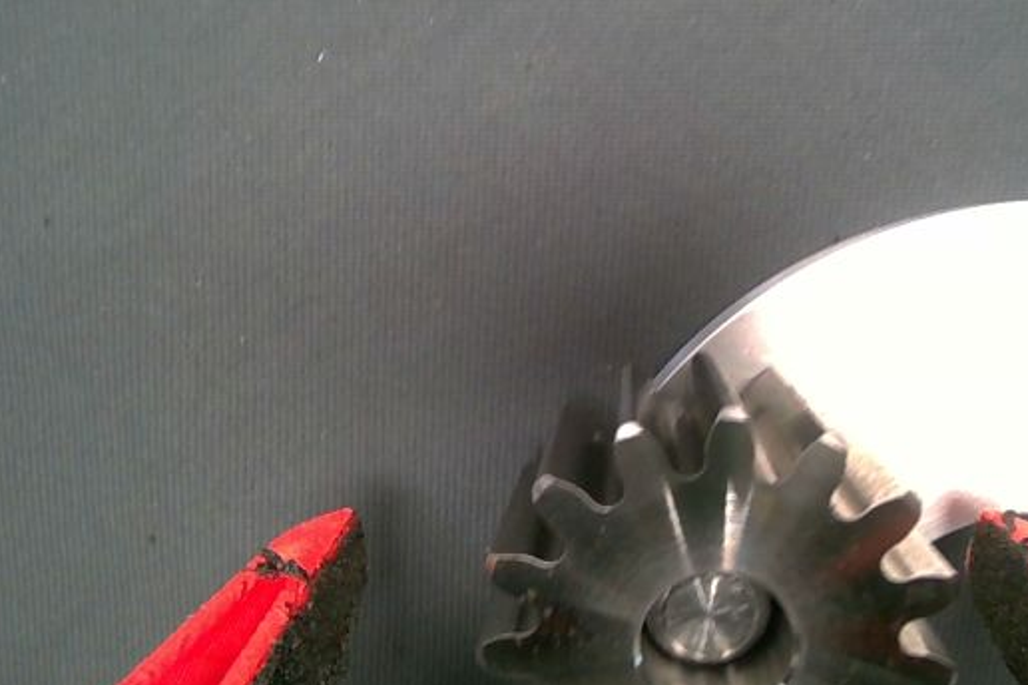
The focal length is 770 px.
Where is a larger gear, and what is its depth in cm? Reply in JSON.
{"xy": [722, 636], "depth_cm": 8.3}
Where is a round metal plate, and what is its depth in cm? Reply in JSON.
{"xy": [991, 367], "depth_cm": 10.3}
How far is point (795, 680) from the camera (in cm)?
8.0
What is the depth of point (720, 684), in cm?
8.3
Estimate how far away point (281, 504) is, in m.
0.120
